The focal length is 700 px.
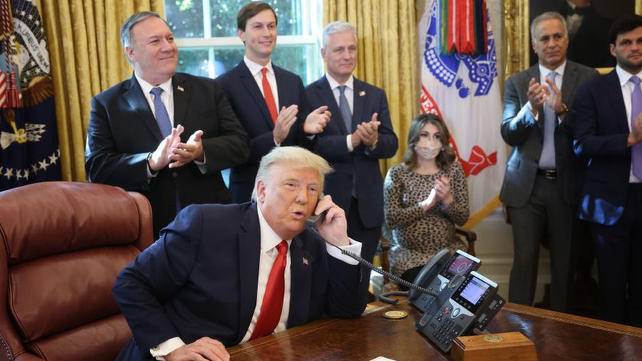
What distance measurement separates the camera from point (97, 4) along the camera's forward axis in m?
3.93

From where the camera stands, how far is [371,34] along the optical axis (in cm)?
476

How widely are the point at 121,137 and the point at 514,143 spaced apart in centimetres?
224

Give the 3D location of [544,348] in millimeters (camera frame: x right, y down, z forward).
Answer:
(619, 466, 1943)

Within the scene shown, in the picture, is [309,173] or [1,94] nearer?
[309,173]

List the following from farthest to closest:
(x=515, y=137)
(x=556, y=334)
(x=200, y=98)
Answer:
(x=515, y=137) > (x=200, y=98) > (x=556, y=334)

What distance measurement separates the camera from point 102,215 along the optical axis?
242 cm

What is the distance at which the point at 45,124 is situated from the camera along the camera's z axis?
3.76 metres

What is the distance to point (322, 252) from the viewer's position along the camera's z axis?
235 centimetres

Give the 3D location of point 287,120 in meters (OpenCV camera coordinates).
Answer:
(-0.17, -0.30, 3.43)

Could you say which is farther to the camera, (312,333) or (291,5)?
(291,5)

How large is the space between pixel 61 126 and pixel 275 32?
4.29ft

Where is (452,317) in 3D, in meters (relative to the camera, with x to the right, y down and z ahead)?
(0.38, 0.39, 2.02)

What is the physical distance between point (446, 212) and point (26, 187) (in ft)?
8.08

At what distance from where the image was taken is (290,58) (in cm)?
492

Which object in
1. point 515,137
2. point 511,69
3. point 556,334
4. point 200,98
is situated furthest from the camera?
point 511,69

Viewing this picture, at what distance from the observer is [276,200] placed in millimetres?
2221

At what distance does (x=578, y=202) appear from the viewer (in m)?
4.04

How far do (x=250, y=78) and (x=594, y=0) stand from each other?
2.51 m

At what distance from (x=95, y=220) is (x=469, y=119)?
3.13 meters

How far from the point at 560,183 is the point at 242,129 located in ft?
6.23

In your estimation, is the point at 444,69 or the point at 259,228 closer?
the point at 259,228

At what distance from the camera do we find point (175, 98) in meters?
3.28
